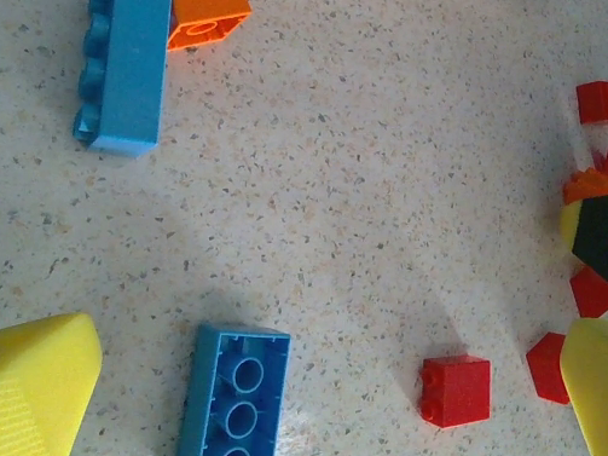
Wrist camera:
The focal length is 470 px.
Q1. Which of the longer light blue plastic brick at [241, 362] and the small square orange plastic brick at [210, 5] has the smaller distance to the fingertips? Reply in plain English.
A1. The longer light blue plastic brick is the closer one.

